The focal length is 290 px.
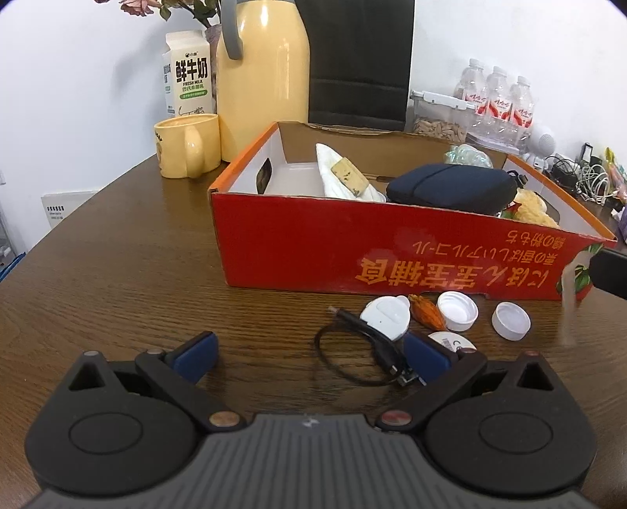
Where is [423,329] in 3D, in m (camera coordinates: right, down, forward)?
(0.069, 0.042, 0.168)

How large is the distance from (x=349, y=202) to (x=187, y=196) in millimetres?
242

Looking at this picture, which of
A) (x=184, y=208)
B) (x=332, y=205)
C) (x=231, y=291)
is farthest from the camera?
(x=184, y=208)

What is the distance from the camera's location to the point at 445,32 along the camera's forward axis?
0.422m

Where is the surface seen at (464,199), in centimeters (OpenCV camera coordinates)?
(10.3, -4.2, 17.4)

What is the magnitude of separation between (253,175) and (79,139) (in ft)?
2.737

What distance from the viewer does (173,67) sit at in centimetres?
36.4

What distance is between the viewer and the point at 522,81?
0.421m

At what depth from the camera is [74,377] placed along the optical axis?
6.3 centimetres

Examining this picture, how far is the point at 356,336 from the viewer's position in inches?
6.52

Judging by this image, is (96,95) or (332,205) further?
(96,95)

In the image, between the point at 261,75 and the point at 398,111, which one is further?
the point at 398,111

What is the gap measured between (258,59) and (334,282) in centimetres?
31.0

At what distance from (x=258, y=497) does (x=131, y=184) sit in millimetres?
435

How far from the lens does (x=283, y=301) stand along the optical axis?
0.186 meters

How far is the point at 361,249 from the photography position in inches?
6.55

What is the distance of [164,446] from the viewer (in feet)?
0.147
